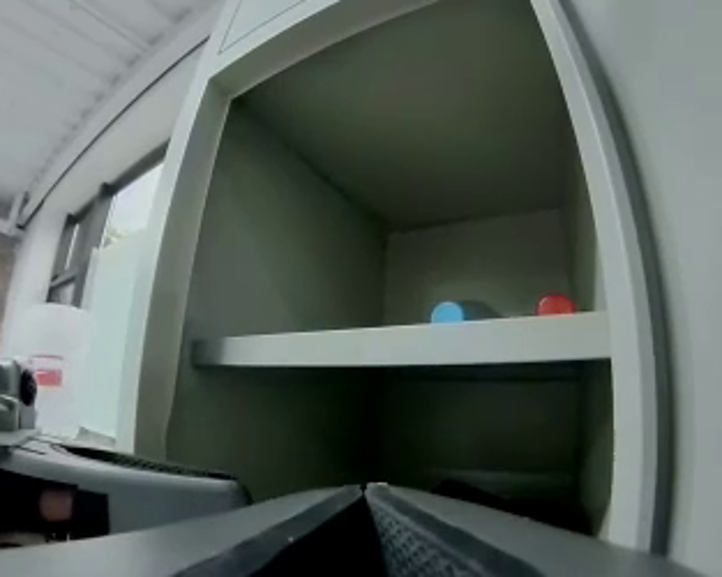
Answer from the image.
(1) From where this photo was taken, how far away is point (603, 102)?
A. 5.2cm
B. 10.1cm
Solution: B
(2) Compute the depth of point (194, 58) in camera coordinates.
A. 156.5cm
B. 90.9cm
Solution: A
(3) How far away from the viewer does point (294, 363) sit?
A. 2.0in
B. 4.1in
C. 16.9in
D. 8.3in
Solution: D
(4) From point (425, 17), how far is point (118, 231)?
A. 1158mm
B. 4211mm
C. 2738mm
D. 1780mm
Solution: C
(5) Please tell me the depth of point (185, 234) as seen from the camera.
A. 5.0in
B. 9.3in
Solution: B
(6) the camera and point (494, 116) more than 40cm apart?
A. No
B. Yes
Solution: A
